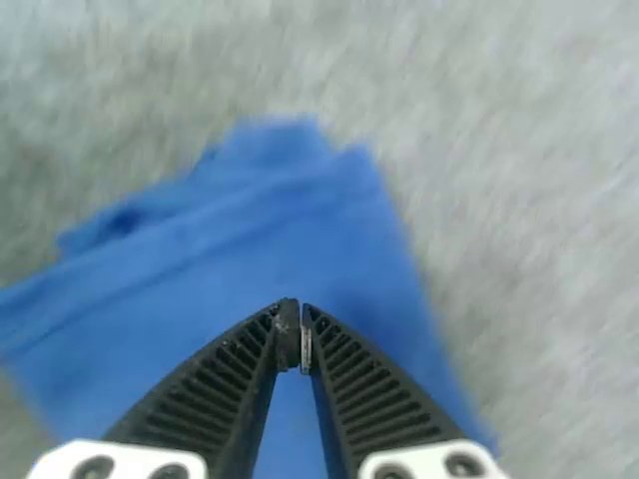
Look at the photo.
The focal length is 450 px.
Of the folded blue shirt @ (250, 230) and the spot at (304, 347), the camera is closer to the spot at (304, 347).
Straight-line distance, the spot at (292, 40) to the folded blue shirt @ (250, 230): 8.6 cm.
The real-world distance between the spot at (168, 28) and the spot at (395, 322) is approximately 16.1 cm.
The z-distance from the camera to the spot at (117, 405) is 18.1 cm.
Ranking the spot at (292, 40) and the spot at (576, 307) by depth, the farther comes out as the spot at (576, 307).
Between the spot at (395, 322) and the spot at (53, 269), the one that lies farther from the camera is the spot at (395, 322).
